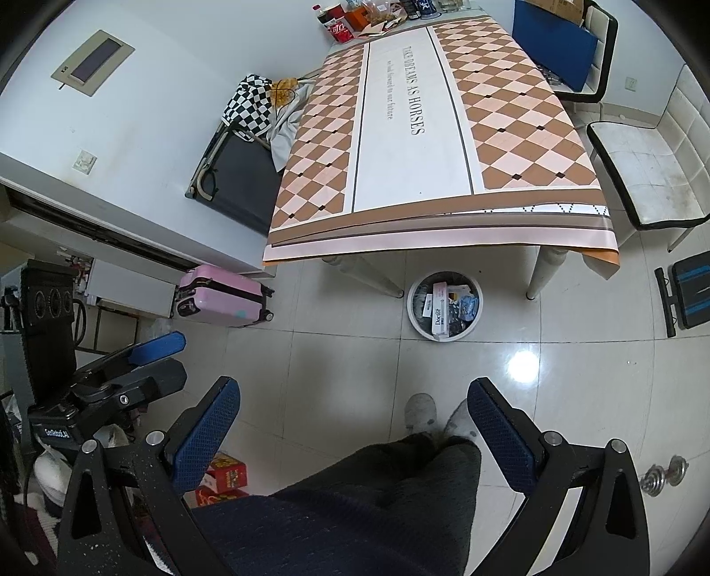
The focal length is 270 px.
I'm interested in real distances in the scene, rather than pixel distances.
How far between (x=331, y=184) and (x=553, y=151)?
47.2 cm

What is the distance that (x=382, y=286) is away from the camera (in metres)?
1.04

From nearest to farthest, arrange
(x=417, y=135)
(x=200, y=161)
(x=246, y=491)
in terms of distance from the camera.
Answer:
1. (x=417, y=135)
2. (x=200, y=161)
3. (x=246, y=491)

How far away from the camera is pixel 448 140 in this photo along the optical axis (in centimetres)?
45.2

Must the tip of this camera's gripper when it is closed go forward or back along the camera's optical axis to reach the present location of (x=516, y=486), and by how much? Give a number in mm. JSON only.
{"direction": "back", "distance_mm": 60}

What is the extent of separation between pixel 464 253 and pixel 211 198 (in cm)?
120.5

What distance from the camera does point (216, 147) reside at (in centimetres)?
105.7

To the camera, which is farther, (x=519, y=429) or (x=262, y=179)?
(x=262, y=179)

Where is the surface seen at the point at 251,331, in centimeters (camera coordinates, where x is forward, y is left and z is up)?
(161.7, 62.9, -19.0)

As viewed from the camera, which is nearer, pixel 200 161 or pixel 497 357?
pixel 497 357

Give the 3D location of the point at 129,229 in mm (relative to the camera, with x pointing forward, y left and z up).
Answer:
(977, 1093, 352)

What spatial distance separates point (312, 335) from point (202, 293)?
59.8 centimetres

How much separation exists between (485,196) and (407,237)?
15.8 centimetres

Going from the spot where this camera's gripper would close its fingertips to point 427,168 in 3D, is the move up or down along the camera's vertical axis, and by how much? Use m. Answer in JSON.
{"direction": "up", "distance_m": 0.286}

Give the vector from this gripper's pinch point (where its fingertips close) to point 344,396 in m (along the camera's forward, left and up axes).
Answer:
(1.095, 0.039, -0.409)

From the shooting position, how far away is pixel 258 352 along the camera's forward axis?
154.6 cm

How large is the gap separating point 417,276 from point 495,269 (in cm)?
35.8

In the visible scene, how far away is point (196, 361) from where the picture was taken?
185.3 cm

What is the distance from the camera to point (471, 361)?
3.308 feet

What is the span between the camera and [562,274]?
2.937 ft

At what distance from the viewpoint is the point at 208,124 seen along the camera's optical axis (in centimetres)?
109.7

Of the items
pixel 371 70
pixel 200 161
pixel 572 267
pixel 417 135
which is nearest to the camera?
pixel 417 135

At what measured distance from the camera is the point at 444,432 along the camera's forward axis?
3.081 feet

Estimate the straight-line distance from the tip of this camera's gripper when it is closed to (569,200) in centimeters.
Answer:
44.7

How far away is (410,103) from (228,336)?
170.6 cm

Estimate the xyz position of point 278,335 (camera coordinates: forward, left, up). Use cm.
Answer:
(150.1, 41.8, -19.5)
